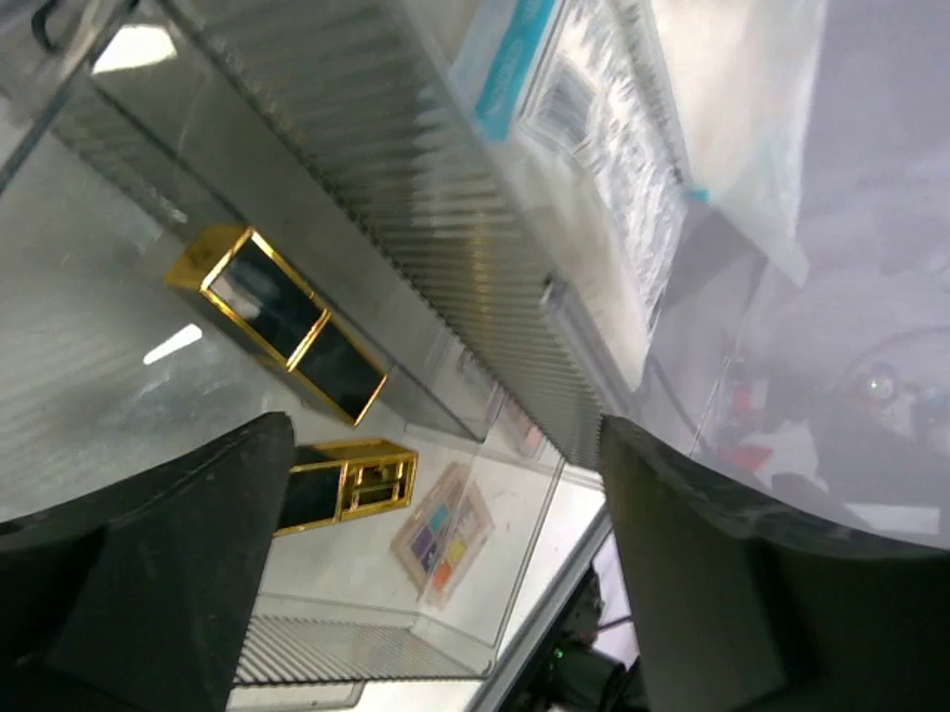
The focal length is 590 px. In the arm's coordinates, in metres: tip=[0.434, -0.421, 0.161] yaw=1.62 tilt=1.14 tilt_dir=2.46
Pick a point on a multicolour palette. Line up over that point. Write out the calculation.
Multicolour palette: at (437, 545)
Where the gripper would land: (173, 376)
Error right in the image ≈ 0.164 m
Error up in the image ≈ -0.132 m
Image right, in the arm's axes = (cos(yaw), sin(yaw)) = (cos(1.62), sin(1.62)) = (-0.049, 0.999)
Image up, in the arm's axes = (-sin(yaw), cos(yaw)) = (-0.999, -0.049)
Move = error right · image right + error up · image up = 0.164 · (-0.049, 0.999) + (-0.132) · (-0.999, -0.049) = (0.124, 0.170) m
New position = tip + move = (0.434, -0.421) + (0.124, 0.170) = (0.558, -0.251) m
Distance to move = √(0.124² + 0.170²) = 0.210 m
Lined up to begin with (within 0.02 m)? 0.210 ≥ 0.02, so no
